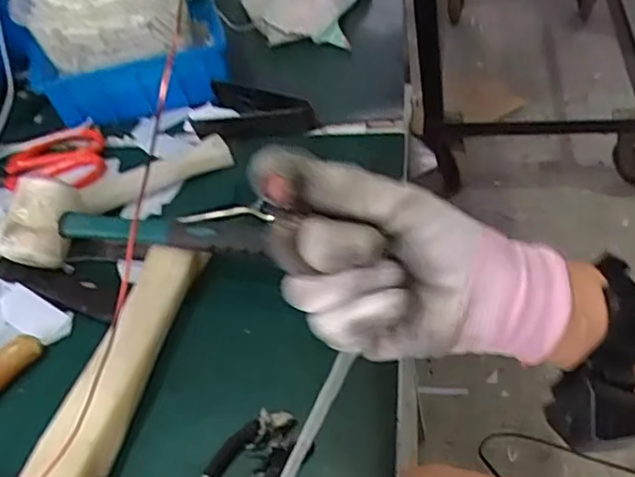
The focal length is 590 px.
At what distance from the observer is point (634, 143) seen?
1463mm

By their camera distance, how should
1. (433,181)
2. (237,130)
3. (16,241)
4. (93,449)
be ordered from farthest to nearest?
(433,181)
(237,130)
(16,241)
(93,449)

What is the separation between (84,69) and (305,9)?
0.251 m

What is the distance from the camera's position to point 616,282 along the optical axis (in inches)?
11.70

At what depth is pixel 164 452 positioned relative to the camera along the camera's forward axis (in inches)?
16.93

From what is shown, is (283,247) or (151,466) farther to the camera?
(151,466)

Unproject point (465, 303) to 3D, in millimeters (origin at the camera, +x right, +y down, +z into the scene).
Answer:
(67, 29, 258)

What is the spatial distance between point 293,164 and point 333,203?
2.3 cm

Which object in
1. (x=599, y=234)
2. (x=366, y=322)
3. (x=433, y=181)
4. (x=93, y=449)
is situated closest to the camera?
(x=366, y=322)

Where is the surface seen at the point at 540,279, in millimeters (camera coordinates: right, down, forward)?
(106, 19, 267)

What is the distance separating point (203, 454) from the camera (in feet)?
1.381

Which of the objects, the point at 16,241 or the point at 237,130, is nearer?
the point at 16,241

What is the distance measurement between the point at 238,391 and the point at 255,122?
28.6cm

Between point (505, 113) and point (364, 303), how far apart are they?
72.08 inches

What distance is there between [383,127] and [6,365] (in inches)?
15.44

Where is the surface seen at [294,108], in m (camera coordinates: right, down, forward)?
(-0.019, -0.125, 0.604)

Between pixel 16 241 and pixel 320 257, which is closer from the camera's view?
pixel 320 257

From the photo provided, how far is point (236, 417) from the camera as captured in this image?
1.419 feet

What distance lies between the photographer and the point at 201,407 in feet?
1.466

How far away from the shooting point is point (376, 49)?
823 mm

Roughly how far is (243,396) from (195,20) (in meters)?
0.420

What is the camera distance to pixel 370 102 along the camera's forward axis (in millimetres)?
671

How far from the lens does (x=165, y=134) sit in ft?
2.156
